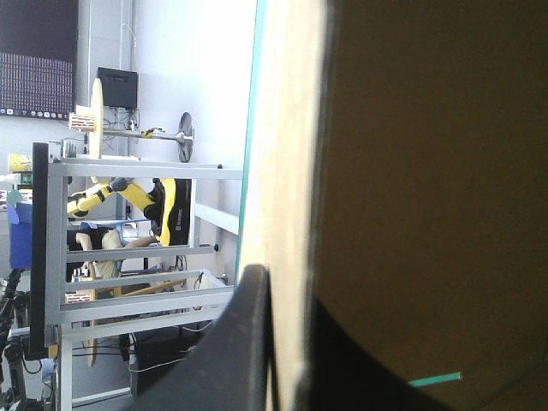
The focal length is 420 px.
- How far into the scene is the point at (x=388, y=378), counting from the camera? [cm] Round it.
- 7 centimetres
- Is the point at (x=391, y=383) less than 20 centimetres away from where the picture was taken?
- Yes
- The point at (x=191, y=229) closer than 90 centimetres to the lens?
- No
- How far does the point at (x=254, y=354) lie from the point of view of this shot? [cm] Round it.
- 7 centimetres
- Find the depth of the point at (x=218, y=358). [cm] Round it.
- 7 centimetres
